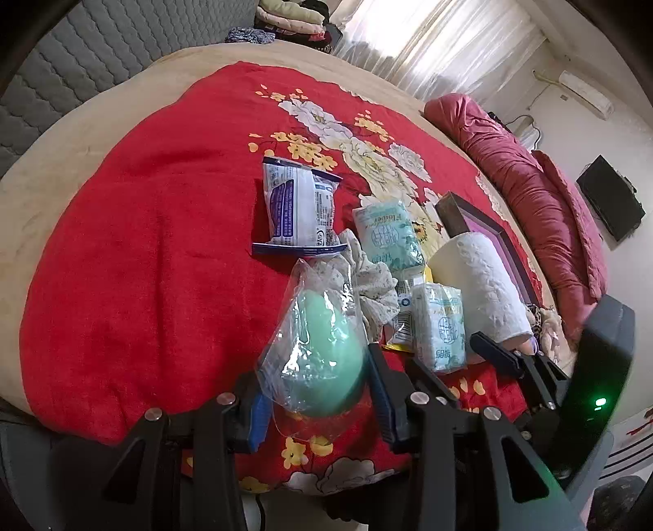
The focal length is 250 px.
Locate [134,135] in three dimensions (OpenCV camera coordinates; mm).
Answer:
(-209, -166, 179)

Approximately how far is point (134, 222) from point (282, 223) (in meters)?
0.116

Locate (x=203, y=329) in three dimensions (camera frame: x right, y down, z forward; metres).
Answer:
(-0.074, 0.027, 0.140)

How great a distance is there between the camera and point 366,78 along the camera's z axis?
95.7 cm

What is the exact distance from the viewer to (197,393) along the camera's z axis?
0.121m

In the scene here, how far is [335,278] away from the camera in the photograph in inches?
5.02

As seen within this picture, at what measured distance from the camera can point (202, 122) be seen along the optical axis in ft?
0.763

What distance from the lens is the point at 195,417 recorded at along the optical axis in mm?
69

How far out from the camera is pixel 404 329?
0.202m

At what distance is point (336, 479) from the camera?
5.79 inches

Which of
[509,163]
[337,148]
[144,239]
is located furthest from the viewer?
[509,163]

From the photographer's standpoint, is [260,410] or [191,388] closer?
[260,410]

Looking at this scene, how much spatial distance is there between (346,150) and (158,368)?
1.235 ft

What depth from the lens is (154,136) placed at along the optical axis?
0.191 m

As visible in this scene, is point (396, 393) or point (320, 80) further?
point (320, 80)

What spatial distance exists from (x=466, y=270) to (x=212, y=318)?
0.747 feet

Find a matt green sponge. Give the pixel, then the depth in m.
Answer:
(327, 351), 0.099 m

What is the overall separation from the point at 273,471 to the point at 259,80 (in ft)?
2.000
